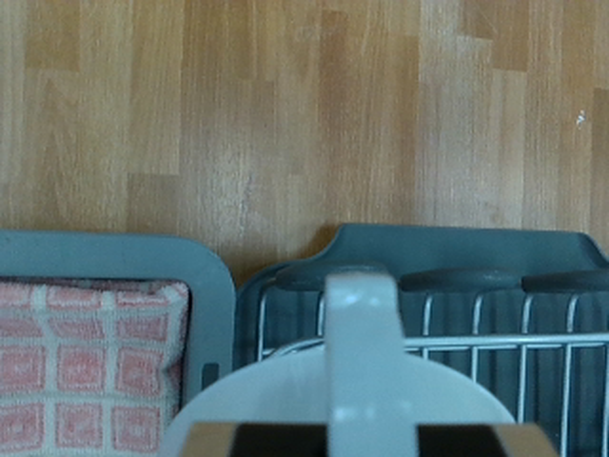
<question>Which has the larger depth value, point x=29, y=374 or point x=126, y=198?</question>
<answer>point x=126, y=198</answer>
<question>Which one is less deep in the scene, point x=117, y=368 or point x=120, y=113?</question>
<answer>point x=117, y=368</answer>
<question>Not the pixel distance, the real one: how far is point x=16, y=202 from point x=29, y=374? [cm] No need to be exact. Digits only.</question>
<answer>12</answer>
